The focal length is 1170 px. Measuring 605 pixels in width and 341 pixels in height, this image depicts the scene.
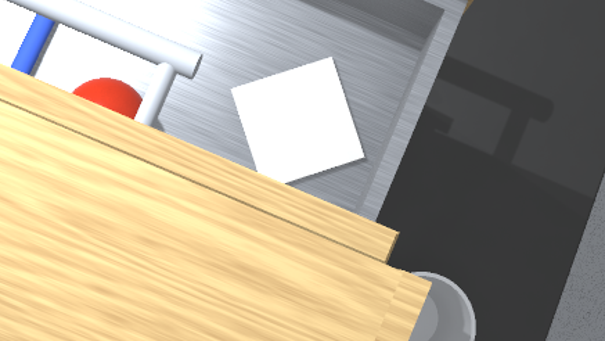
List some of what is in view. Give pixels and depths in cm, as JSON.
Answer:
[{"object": "tile", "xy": [298, 122], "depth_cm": 60.5}]

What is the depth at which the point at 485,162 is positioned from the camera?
3.134ft

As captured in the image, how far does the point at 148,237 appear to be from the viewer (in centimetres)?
38.7

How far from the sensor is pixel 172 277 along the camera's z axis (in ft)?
1.267

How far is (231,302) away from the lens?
38.6 cm
